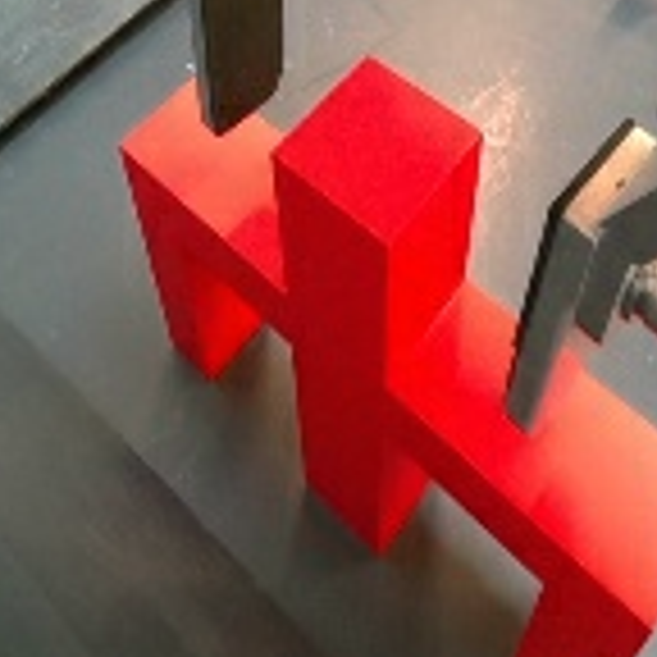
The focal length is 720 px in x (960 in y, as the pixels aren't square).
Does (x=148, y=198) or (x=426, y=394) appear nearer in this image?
(x=426, y=394)

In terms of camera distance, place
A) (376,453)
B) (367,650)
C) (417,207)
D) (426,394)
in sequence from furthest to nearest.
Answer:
(367,650) → (376,453) → (426,394) → (417,207)

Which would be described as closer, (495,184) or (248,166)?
(248,166)

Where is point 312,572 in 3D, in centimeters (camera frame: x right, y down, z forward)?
(-0.5, 5.4, 20.7)

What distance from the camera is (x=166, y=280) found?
0.223m

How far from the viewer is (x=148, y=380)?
24.1 centimetres

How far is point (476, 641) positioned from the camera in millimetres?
196

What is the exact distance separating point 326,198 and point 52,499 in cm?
9.4

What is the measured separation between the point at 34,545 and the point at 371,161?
0.322 ft

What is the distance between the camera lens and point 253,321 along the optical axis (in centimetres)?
24.6

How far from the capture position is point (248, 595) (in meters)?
0.192

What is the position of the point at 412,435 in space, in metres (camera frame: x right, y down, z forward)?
(0.019, 0.018, 0.157)

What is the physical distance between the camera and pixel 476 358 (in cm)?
15.8

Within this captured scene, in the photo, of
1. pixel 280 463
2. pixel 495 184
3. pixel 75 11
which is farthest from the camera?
pixel 75 11

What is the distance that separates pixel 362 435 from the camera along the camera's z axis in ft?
0.578

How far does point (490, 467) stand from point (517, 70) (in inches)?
7.91

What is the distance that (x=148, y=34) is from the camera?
0.331 m

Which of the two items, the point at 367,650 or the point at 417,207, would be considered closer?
the point at 417,207

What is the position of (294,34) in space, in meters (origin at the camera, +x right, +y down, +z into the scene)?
(-0.015, -0.100, 0.327)

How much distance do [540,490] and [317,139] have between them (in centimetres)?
6.9

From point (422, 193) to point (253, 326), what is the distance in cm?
12.2

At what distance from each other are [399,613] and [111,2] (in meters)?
0.238

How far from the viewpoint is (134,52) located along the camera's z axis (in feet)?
1.065
